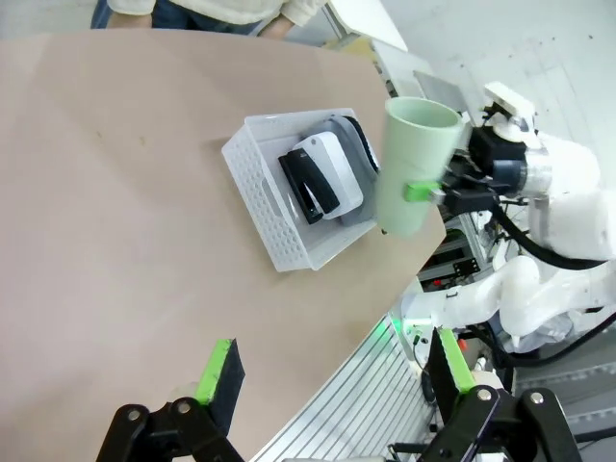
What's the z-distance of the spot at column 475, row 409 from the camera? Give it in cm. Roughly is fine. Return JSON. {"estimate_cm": 8}
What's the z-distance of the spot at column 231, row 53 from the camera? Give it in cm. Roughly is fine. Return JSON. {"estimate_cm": 54}
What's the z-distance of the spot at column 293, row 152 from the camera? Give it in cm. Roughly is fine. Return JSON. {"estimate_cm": 54}
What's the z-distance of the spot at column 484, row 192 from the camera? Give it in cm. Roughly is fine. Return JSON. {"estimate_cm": 37}
